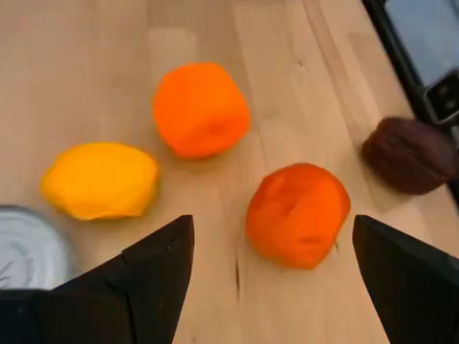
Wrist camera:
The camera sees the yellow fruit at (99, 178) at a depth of 0.203 metres.
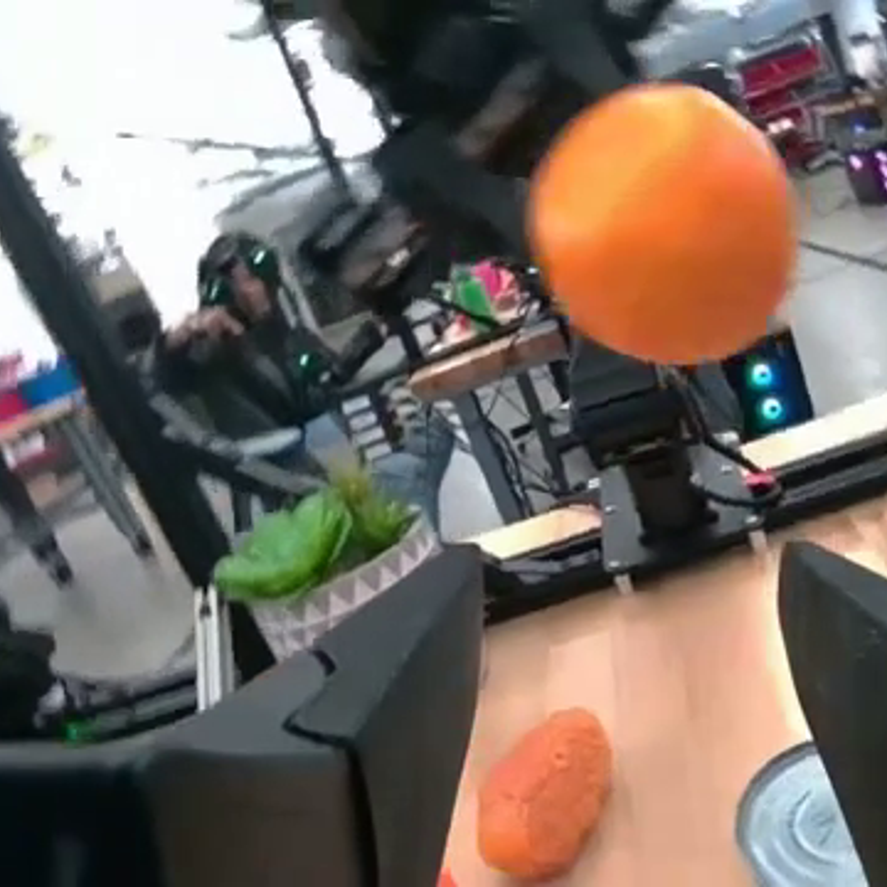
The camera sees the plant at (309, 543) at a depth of 0.509 metres.
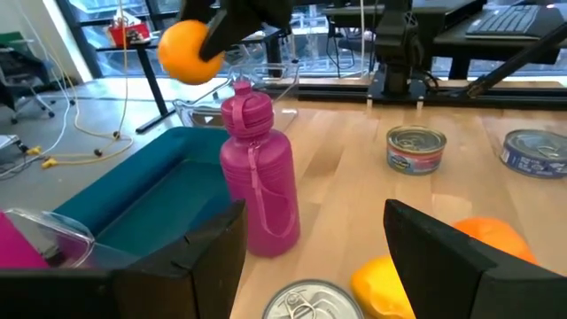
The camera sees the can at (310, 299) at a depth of 0.255 metres.
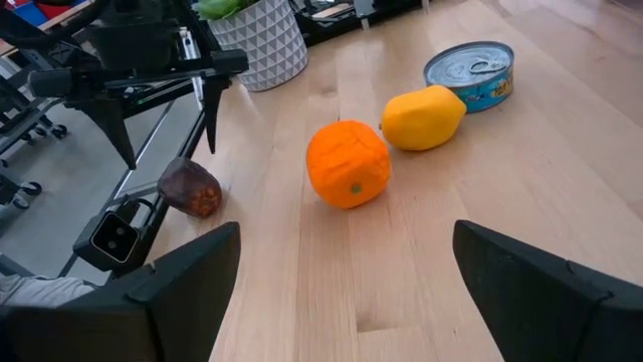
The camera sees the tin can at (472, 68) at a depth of 0.330 metres.
